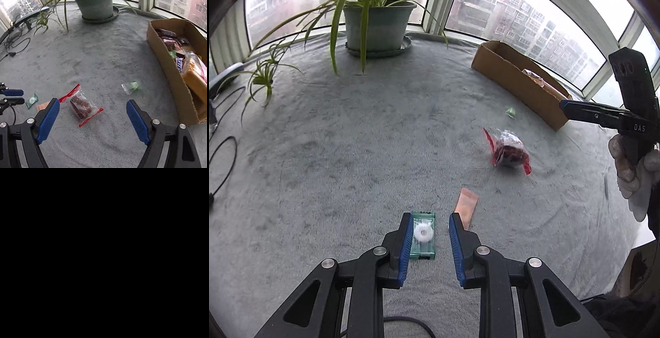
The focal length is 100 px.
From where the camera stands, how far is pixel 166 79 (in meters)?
0.206

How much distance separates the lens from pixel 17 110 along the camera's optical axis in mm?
223

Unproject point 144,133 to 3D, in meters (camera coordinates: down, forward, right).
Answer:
(0.040, 0.072, 0.033)

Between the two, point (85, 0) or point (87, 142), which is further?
point (85, 0)

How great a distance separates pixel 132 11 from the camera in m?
0.333

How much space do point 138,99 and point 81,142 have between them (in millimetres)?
140

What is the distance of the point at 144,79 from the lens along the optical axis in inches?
8.49

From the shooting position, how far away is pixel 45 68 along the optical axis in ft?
0.899

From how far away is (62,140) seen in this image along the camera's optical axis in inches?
7.19

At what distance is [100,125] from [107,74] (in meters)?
0.112

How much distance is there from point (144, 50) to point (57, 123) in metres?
0.274

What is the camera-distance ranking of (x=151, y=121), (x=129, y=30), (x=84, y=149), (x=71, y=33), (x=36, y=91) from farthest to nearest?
(x=71, y=33)
(x=129, y=30)
(x=36, y=91)
(x=84, y=149)
(x=151, y=121)

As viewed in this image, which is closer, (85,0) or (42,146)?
(42,146)

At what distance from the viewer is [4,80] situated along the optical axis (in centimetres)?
29.0

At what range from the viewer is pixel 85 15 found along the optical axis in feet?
1.020

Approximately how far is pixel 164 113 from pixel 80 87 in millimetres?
192

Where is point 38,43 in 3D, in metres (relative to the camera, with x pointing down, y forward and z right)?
(-0.165, 0.343, -0.269)

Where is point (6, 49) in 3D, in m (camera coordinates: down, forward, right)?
(-0.181, 0.367, -0.547)

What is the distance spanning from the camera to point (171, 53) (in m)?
0.211

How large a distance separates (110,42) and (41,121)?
263 mm

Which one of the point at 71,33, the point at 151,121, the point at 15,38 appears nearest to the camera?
the point at 151,121

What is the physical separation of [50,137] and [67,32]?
34.3 cm

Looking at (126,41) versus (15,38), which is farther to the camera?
(15,38)
